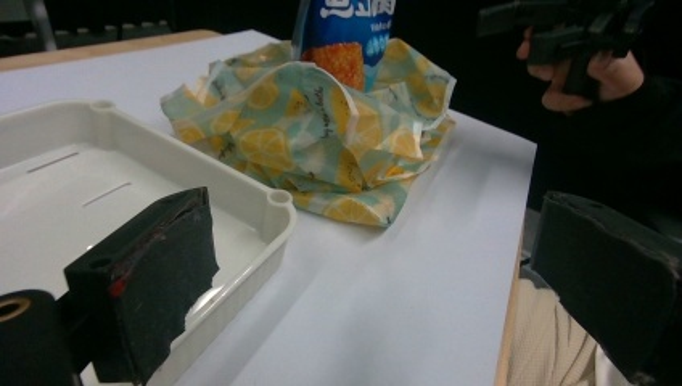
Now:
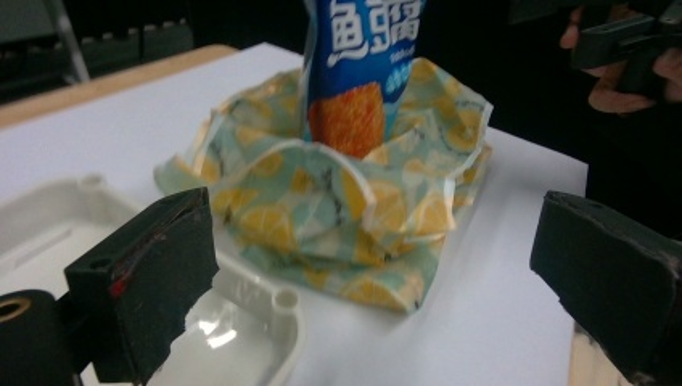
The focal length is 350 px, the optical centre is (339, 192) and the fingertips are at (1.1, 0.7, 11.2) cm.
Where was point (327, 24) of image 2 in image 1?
out of view
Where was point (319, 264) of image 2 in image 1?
[305, 187]
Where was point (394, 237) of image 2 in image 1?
[371, 162]
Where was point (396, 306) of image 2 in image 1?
[371, 219]
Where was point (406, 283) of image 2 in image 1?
[380, 203]
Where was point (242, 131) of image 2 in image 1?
[241, 70]
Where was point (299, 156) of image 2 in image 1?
[296, 74]
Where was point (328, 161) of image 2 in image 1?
[320, 79]
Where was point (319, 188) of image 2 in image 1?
[310, 109]
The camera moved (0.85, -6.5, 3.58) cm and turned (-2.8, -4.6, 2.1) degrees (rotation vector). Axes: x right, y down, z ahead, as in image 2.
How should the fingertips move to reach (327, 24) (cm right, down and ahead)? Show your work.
Same point in image 1: out of view, so can't triangulate
Estimated depth ≈ 20.9 cm
Right of the camera = (x − centre x) × depth ÷ focal length = (327 − 339) × 20.9 ÷ 350 = -0.7 cm
Down from the camera = (y − centre y) × depth ÷ focal length = (24 − 192) × 20.9 ÷ 350 = -10.0 cm
From the fingertips = (right, down, depth) − fingertips = (-0.7, -10.0, 20.9) − (1.1, 0.7, 11.2) = (-1.8, -10.7, 9.7) cm
Between the fingers? no
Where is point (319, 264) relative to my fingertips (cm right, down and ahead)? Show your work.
Same point in image 1: (305, 187)
Lens distortion: small
Corrected for the turn = (305, 187) rotated by (2.8, 4.6, -2.1) degrees = (333, 171)
Disparity in y = 171 − 264 = -93 px
Pixels from centre = 171 − 192 = -21 px
Depth = (focal length × move down − pixels from centre × move ahead) ÷ disparity = (350 × (-6.5) − (-21) × 3.58) ÷ (-93) = (-2275 − (-75.18)) ÷ (-93) = -2199.82 ÷ (-93) = 23.7 cm
Right of the camera = (x − centre x) × depth ÷ focal length = (319 − 339) × 23.7 ÷ 350 = -1.4 cm
Down from the camera = (y − centre y) × depth ÷ focal length = (264 − 192) × 23.7 ÷ 350 = 4.9 cm
From the fingertips = (right, down, depth) − fingertips = (-1.4, 4.9, 23.7) − (1.1, 0.7, 11.2) = (-2.5, 4.2, 12.5) cm
Between the fingers? no
